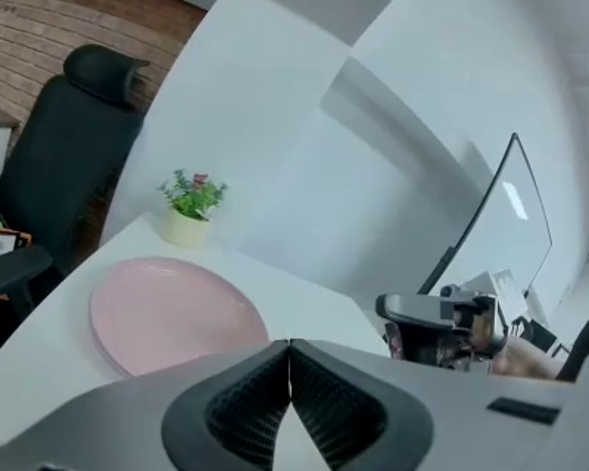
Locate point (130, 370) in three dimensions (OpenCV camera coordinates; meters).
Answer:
(-0.178, 0.149, 0.188)

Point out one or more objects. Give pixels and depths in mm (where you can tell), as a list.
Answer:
- black office chair (62, 183)
- small potted plant (190, 203): 495 mm

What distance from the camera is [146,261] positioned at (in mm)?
326

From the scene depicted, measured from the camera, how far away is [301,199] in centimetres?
88.3

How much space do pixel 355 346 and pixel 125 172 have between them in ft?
2.670

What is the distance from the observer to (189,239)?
1.715ft

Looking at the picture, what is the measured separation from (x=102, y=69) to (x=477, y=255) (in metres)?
1.580

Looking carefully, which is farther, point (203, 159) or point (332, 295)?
point (332, 295)

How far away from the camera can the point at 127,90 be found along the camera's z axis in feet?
1.549

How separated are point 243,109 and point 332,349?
635mm

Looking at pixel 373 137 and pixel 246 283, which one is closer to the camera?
pixel 246 283

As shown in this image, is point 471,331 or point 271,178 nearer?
point 471,331

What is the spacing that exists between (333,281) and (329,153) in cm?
59.7

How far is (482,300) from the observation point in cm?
19.9

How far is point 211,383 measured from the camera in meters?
0.065

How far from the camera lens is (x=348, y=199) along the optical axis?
93.2 centimetres

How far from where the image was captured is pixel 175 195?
47.9cm

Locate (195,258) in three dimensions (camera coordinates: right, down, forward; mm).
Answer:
(-242, 56, 511)
